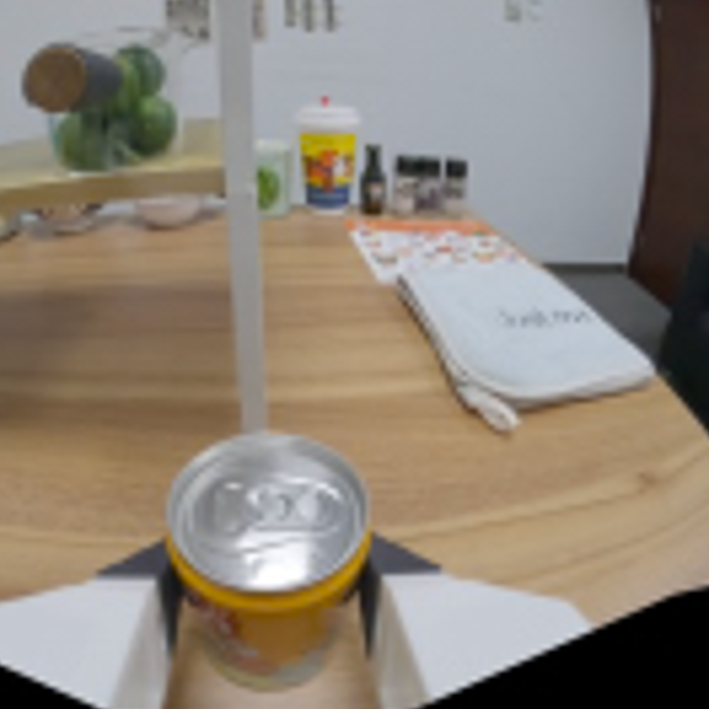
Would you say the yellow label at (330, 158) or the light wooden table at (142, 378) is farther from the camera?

the yellow label

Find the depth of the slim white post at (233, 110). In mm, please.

The depth is 139 mm.

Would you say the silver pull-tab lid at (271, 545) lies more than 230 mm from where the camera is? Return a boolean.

false

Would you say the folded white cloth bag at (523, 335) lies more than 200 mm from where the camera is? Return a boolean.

true

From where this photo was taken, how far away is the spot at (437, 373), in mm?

The spot at (437, 373) sits about 335 mm away.

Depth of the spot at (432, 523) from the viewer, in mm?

I'd say 225 mm.

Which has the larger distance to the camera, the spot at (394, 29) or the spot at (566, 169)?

It's the spot at (566, 169).

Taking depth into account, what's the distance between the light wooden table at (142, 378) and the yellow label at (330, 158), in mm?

~401 mm

